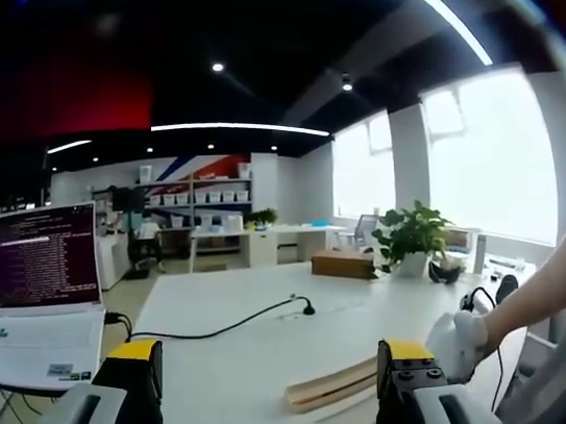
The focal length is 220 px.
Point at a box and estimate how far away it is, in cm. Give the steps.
Location: (331, 264)
Edge pixels: (311, 260), (373, 266)
Size in pixels = √((373 − 311)² + (266 − 260)²) = 62 px
Real size ≈ 28.4 cm
Distance from the camera = focal length × real size ÷ size in pixels = 220 × 28.4 ÷ 62 = 100.8 cm
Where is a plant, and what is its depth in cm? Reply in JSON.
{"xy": [415, 230], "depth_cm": 87.1}
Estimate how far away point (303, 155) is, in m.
5.893
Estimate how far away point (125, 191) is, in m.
3.806
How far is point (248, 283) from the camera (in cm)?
92.1
